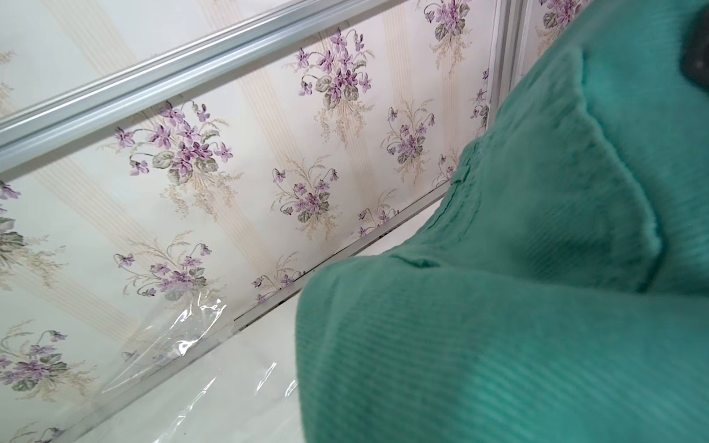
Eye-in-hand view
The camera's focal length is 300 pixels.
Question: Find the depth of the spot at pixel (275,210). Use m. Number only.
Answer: 0.486

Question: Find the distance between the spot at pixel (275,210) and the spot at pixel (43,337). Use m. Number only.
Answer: 0.316

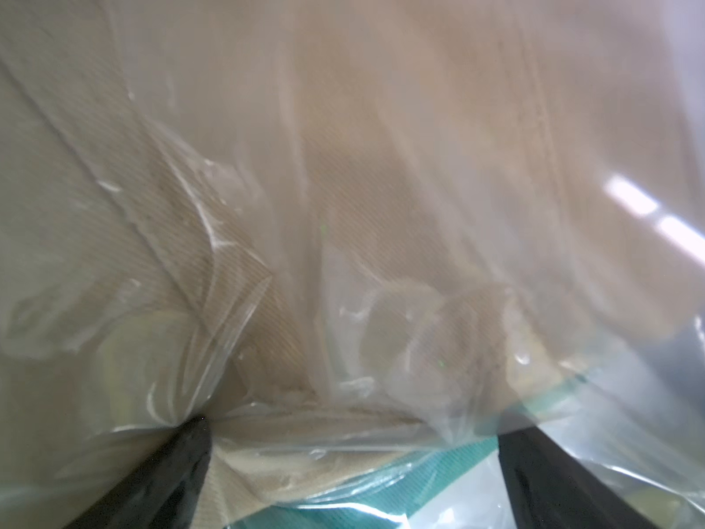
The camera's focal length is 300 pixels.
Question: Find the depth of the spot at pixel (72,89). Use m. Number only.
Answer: 0.073

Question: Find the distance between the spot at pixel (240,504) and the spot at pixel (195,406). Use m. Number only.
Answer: 0.035

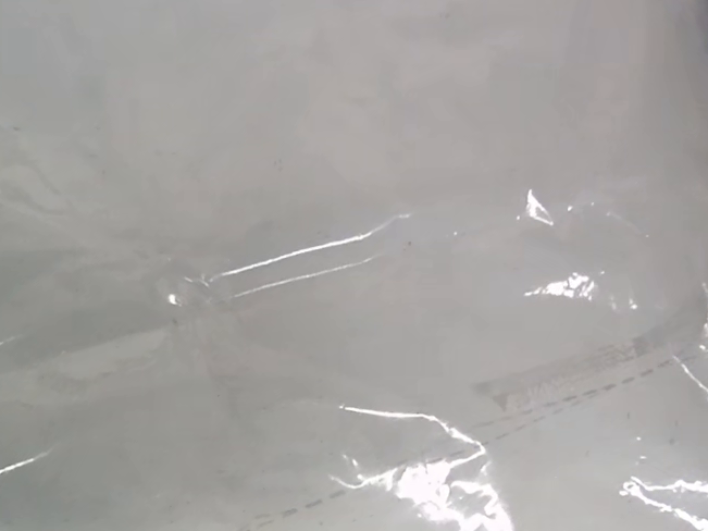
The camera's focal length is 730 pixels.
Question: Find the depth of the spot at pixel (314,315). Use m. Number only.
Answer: 0.258

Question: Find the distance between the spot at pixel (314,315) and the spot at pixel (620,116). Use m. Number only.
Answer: 0.148

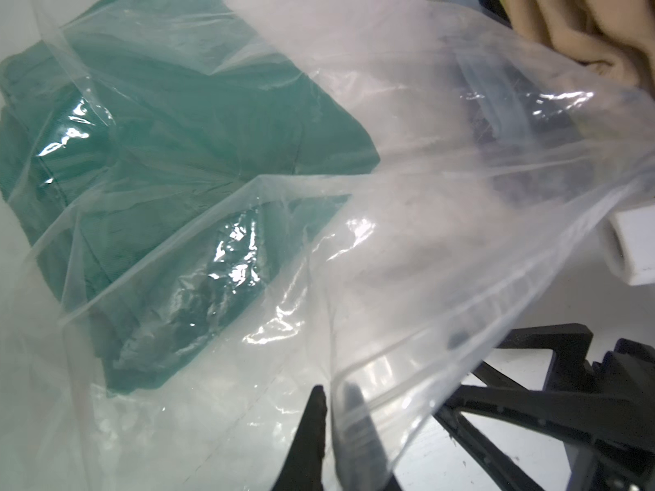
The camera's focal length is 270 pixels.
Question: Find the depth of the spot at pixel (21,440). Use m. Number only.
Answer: 0.222

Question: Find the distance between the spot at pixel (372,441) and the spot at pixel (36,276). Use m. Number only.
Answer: 0.301

